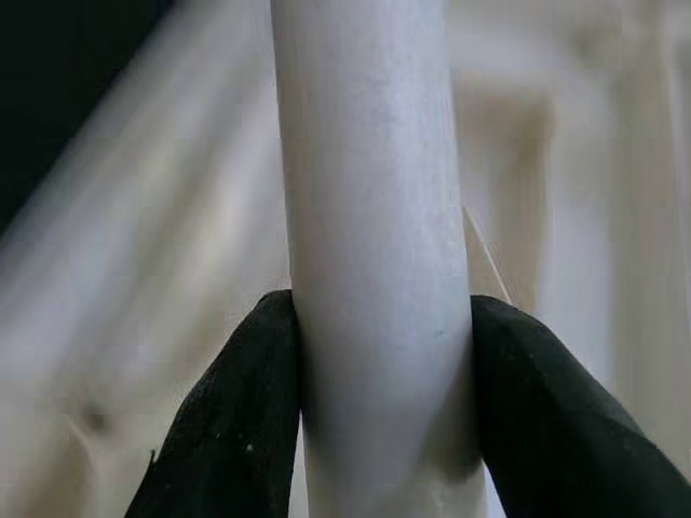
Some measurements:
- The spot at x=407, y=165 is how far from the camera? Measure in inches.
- I'd estimate 3.0 in.
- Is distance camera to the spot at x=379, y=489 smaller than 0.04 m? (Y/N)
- N
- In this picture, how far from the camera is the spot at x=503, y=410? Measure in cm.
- Close to 7.1 cm.
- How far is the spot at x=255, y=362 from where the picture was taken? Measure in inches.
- The depth is 2.7 in.
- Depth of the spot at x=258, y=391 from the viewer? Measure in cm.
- I'd estimate 6.5 cm.
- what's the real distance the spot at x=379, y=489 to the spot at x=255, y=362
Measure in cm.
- That's roughly 3.1 cm.
